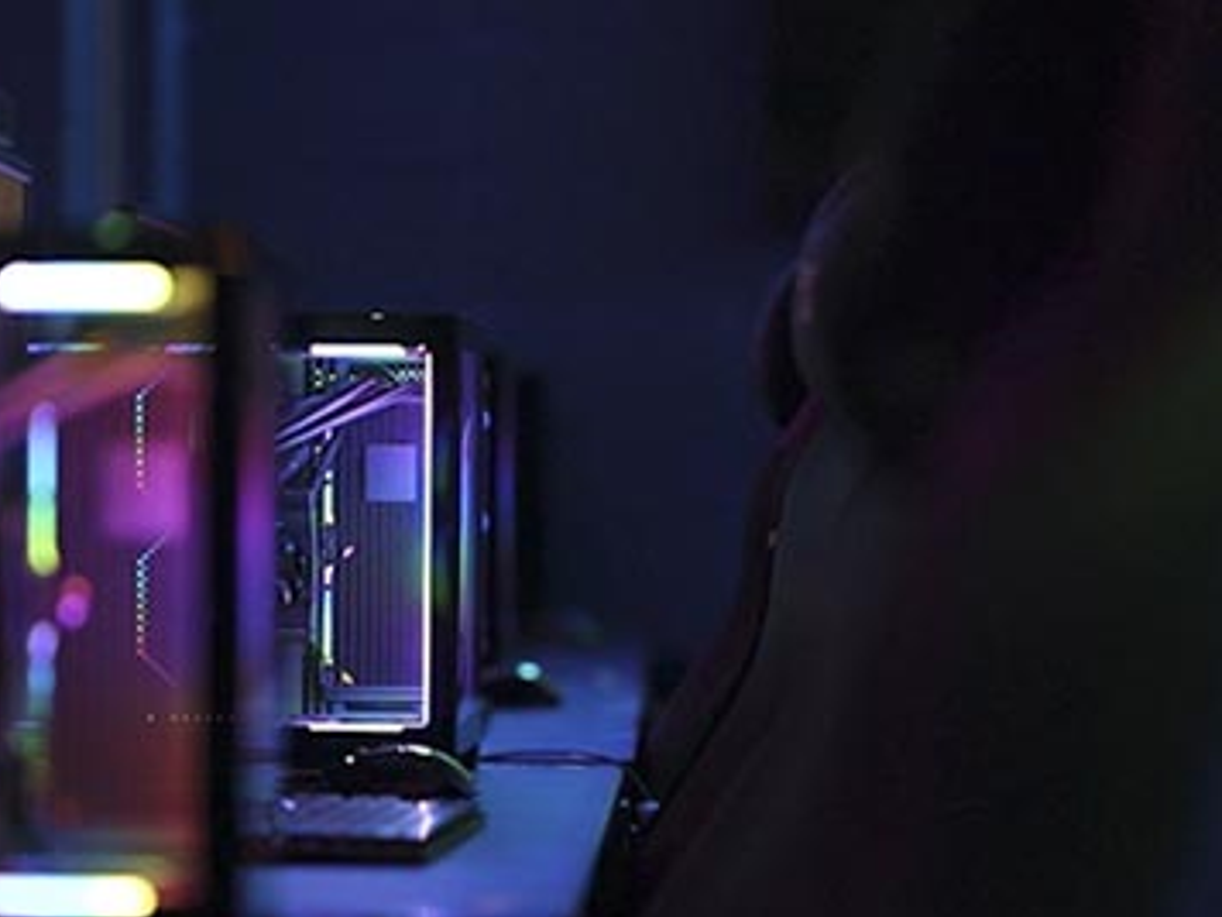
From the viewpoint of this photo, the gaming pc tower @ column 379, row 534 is 3.70 metres away.
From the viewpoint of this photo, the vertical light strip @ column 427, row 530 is 3.75 metres away.
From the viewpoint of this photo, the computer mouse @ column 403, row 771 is 3.62 metres away.
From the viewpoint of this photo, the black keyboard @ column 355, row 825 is 3.34 metres away.
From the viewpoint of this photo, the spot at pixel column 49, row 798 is 2.73 metres away.
